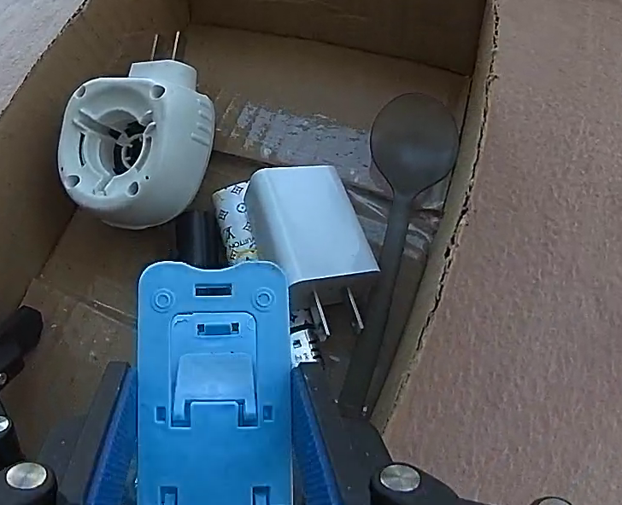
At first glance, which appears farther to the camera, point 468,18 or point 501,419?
point 468,18

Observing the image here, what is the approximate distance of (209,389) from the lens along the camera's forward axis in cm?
11.7

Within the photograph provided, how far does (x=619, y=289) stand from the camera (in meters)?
0.193

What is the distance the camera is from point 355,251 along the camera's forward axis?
0.583ft

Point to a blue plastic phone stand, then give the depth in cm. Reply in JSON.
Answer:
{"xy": [214, 417], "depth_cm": 11.5}

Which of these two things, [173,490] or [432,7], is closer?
[173,490]

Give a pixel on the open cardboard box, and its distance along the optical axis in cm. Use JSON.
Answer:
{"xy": [484, 127], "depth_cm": 15.0}

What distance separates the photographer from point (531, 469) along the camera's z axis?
0.170m

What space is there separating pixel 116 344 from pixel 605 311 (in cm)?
19.6

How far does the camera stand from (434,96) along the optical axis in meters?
0.228

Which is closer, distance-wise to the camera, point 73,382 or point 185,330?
point 185,330

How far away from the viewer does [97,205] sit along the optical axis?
0.584ft

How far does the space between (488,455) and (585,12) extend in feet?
0.799

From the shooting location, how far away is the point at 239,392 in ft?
0.387

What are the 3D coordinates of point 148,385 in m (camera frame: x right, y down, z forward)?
(-0.036, 0.031, 0.113)

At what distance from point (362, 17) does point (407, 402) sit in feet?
0.550

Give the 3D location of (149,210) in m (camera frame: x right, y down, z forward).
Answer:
(-0.058, -0.015, 0.184)

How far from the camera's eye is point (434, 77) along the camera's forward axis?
0.767 ft

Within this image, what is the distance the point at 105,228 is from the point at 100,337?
0.168 ft
